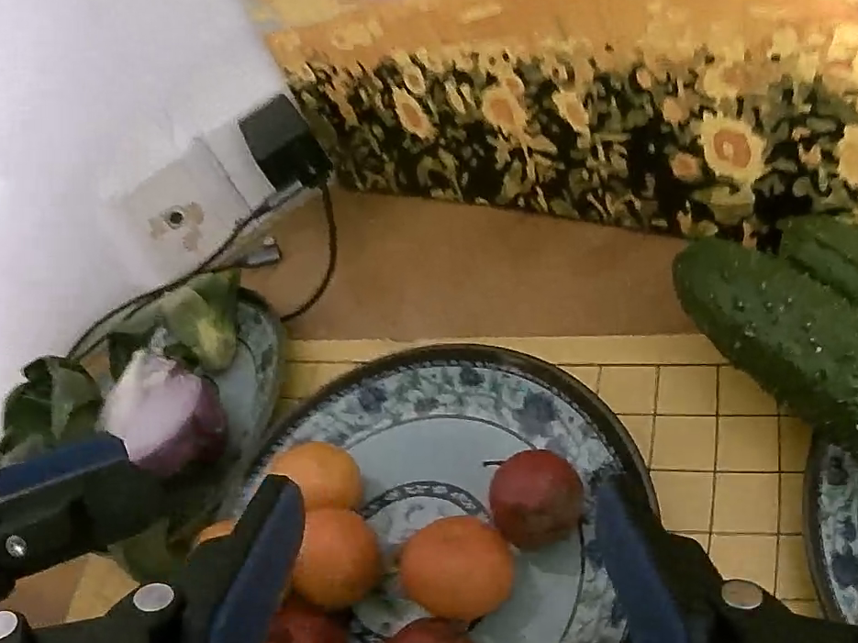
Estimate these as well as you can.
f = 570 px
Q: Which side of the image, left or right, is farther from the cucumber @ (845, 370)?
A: left
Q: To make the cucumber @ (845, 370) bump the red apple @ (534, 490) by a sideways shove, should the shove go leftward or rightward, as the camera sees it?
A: leftward
